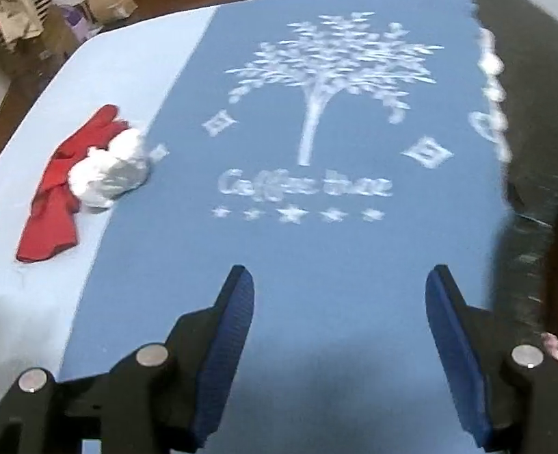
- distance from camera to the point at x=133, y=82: 46.7 centimetres
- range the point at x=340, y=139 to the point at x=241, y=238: 11.1 centimetres
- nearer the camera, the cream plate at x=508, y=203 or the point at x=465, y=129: not found
